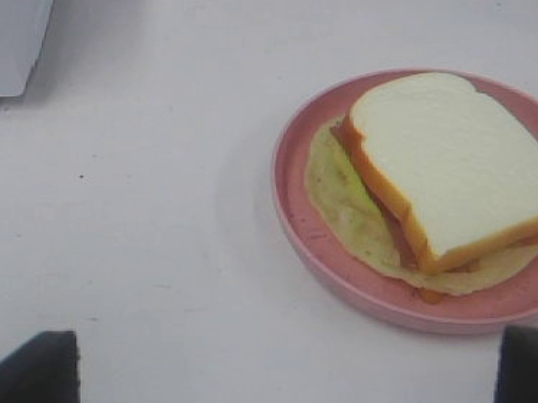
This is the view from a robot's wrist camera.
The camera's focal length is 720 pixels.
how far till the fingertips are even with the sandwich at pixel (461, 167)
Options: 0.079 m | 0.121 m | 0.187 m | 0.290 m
0.290 m
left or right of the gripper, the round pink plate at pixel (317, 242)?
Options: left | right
right
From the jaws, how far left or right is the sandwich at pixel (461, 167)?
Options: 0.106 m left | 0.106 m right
0.106 m right
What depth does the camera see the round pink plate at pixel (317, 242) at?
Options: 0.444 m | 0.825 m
0.444 m
